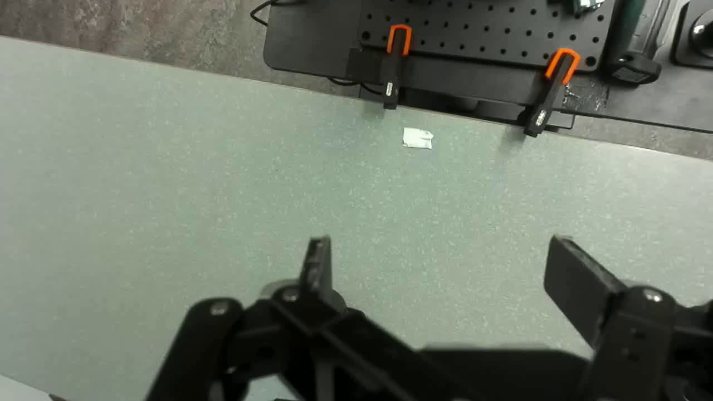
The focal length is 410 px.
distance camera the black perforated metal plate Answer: About 20.3 inches
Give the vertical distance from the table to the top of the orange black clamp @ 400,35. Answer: About 1.7 inches
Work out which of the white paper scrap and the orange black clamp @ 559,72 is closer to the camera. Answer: The orange black clamp
